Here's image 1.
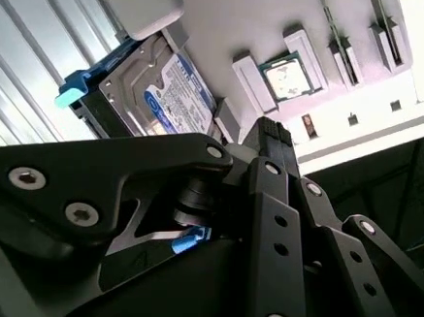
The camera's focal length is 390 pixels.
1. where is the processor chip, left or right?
right
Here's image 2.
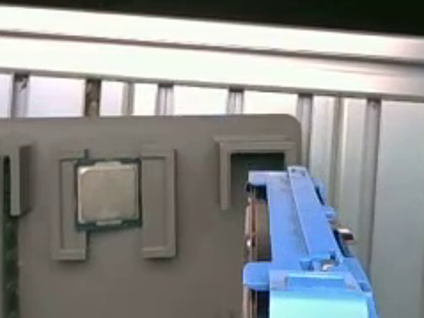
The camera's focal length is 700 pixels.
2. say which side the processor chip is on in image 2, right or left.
left
